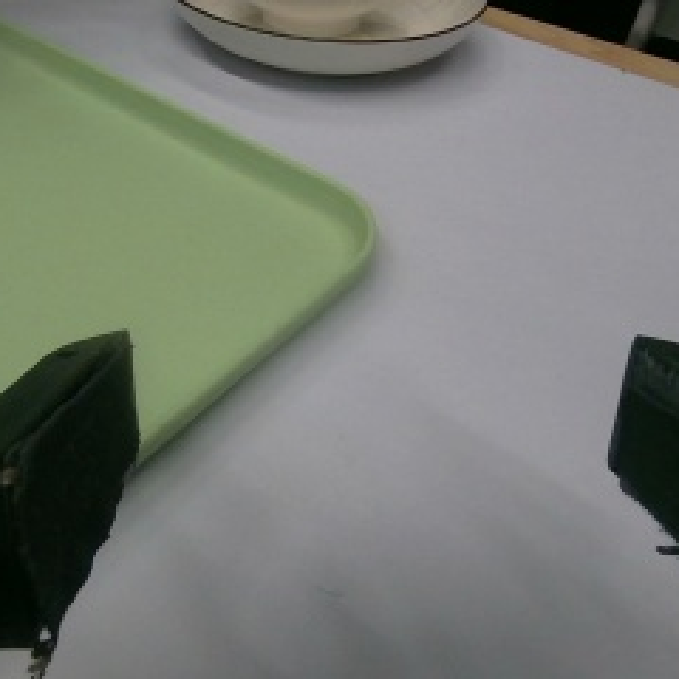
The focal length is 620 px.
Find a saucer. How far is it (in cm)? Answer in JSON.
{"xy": [417, 38], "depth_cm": 29.6}
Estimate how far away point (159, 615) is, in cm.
13.7
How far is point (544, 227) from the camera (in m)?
0.25
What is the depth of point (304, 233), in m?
0.23
